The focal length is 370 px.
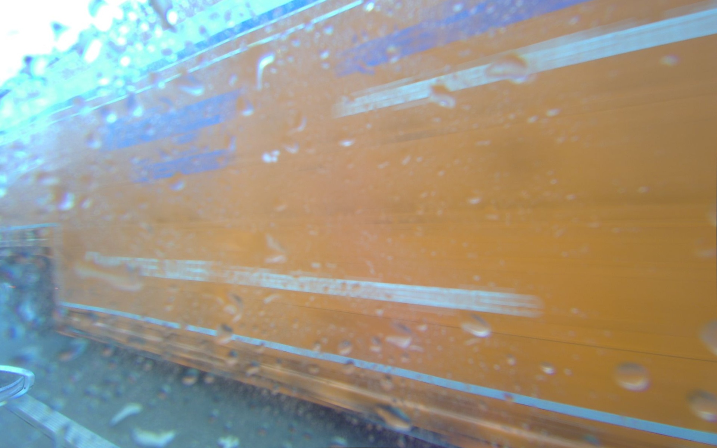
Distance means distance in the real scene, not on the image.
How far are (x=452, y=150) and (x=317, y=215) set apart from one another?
1.13m

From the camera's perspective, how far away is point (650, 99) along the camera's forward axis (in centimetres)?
173

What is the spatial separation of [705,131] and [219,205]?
3396 mm

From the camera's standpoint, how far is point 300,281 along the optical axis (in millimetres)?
2881

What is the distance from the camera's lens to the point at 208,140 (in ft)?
11.7

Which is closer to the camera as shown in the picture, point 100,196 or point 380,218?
point 380,218

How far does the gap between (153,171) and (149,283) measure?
47.2 inches

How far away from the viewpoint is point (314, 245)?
282 cm

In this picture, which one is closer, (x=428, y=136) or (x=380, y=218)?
(x=428, y=136)

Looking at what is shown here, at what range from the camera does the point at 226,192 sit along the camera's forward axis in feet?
11.1

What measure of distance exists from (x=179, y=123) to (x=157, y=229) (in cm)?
112

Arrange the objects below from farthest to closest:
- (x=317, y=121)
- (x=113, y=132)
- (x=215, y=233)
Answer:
(x=113, y=132) > (x=215, y=233) > (x=317, y=121)

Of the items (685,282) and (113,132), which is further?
(113,132)

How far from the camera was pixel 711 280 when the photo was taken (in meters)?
1.61

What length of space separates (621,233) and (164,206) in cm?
400

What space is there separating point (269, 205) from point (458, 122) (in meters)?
1.70

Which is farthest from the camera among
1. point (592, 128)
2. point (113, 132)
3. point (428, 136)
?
point (113, 132)

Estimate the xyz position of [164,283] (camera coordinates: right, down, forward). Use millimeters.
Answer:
(-2083, 547, 3932)

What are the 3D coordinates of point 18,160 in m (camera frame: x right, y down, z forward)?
(-5.54, -1.10, 5.96)

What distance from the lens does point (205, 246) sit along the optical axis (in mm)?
3574

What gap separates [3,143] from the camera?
632 cm

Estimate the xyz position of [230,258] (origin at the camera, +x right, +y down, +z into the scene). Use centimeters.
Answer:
(-118, 24, 336)

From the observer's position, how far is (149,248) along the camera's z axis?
4.05 m
